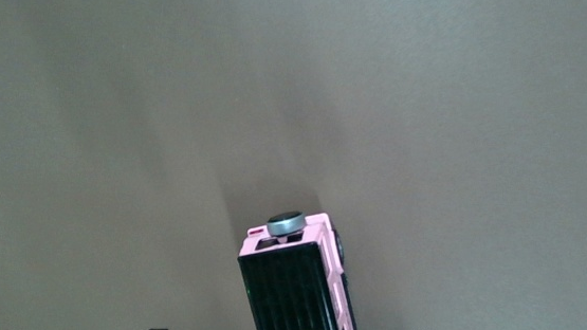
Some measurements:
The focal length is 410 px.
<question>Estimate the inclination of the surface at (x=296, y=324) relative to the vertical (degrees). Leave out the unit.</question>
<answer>88</answer>
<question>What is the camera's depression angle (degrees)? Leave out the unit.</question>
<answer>80</answer>
